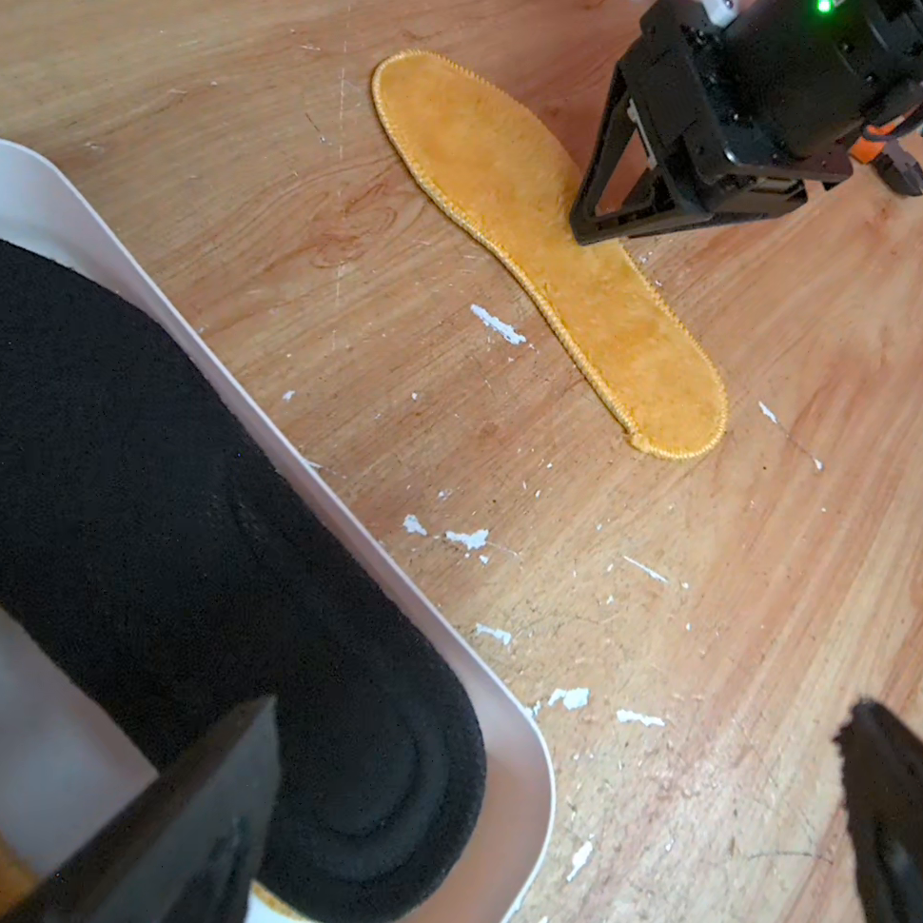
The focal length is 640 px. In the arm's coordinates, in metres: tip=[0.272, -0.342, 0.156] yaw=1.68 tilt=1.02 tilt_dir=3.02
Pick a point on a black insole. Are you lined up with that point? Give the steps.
Black insole: pixel (101, 528)
Going straight down, the gripper lands at: (425, 741)
Gap right in the image ≈ -0.093 m
Gap up in the image ≈ 0.047 m
Image right, in the arm's axes = (cos(yaw), sin(yaw)) = (cos(1.68), sin(1.68)) = (-0.109, 0.994)
Image up, in the arm's axes = (-sin(yaw), cos(yaw)) = (-0.994, -0.109)
Move = gap right × image right + gap up × image up = -0.093 × (-0.109, 0.994) + 0.047 × (-0.994, -0.109) = (-0.037, -0.098) m
Target = tip + move = (0.272, -0.342) + (-0.037, -0.098) = (0.235, -0.440) m
Distance to move = √((-0.037)² + (-0.098)²) = 0.105 m
Lined up (within 0.02 m)? 0.105 ≥ 0.02, so no
